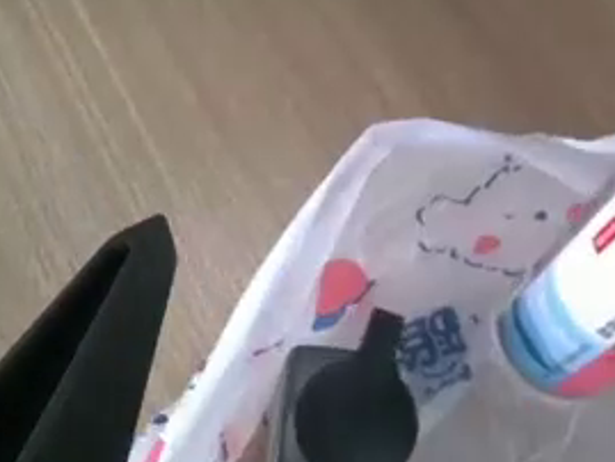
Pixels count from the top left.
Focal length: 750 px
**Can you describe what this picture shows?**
A close-up view shows a white plastic bag with cartoon prints on a wood-grain surface, with a black object and a white, blue and red item at the bag and a black gripper finger on the left.

**How far is the shopping bag at 389,163 from me, looking through this camera (centimeters)?**
23.3 centimetres.

**What distance separates the point at 165,184 from the camera (centimeters)?**
Looks like 35.6 centimetres.

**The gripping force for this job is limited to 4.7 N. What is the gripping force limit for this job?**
The gripping force limit is 4.7 N.

**How much distance lies between the shopping bag at 389,163 and the point at 584,56, point to point (centimeters)?**
Straight line: 24.0 centimetres.

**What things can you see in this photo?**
A white printed plastic bag, a black object, a white, blue and red cylindrical item, a wooden-looking surface and a black gripper finger.

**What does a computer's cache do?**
A cache keeps frequently used data close at hand so that it can be reached faster.

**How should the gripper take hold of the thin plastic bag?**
Pinch its edge gently.

